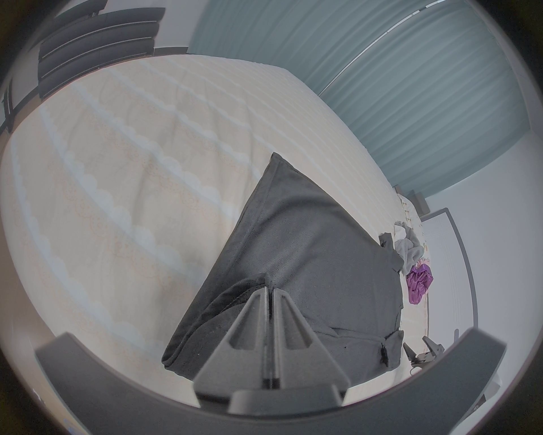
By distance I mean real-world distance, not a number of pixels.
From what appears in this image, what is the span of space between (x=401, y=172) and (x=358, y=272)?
5.753 ft

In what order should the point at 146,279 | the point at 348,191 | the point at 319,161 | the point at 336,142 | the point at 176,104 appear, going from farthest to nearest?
the point at 336,142
the point at 348,191
the point at 319,161
the point at 176,104
the point at 146,279

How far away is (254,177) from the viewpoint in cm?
20.1

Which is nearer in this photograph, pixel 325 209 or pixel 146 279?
pixel 146 279

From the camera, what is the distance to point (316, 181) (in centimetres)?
29.4

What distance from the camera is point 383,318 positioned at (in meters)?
0.266

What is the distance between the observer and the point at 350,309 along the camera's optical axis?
0.679 feet

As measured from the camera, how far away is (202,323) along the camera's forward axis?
10.1 centimetres

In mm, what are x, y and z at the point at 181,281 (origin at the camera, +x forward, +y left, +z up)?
(110, 78, -56)

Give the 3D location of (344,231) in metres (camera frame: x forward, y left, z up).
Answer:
(0.277, -0.148, -0.029)

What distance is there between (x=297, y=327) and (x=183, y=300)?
4.04 inches

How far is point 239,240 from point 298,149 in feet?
0.817

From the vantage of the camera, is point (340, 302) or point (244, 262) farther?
point (340, 302)

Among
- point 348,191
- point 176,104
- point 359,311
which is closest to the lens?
point 176,104

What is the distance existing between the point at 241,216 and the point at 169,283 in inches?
3.93

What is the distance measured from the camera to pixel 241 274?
140 millimetres

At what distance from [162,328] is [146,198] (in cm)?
11.6

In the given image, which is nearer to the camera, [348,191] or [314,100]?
[348,191]

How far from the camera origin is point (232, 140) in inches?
8.13

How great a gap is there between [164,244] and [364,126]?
5.500 feet

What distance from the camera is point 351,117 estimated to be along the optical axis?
1.116 m

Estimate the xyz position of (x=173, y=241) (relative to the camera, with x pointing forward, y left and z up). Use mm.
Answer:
(119, 88, -22)

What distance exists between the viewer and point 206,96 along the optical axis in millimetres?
218
